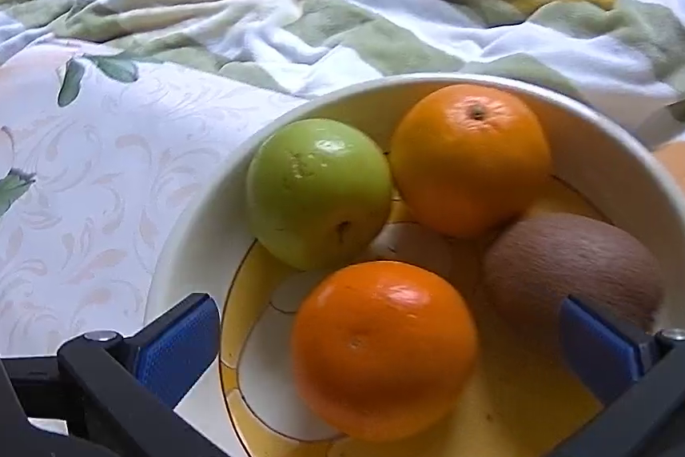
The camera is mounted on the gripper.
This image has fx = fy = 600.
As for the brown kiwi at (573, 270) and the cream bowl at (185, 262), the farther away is the cream bowl.
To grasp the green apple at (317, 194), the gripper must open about 0.052m.
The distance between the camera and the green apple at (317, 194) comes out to 0.193m.
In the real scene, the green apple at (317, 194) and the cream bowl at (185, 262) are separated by 0.057m, point to point.
